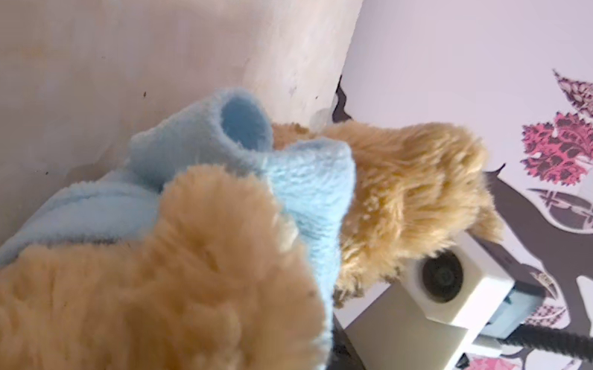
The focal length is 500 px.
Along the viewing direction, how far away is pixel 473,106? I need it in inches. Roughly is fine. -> Depth: 30 in.
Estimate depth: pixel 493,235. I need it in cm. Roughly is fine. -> Somewhere near 26 cm.
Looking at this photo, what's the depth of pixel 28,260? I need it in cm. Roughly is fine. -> Roughly 10 cm from the viewpoint.
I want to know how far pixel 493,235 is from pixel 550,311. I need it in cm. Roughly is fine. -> It's about 56 cm.
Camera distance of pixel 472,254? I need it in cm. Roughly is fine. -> That's 24 cm.
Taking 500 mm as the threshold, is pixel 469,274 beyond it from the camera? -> Nope.
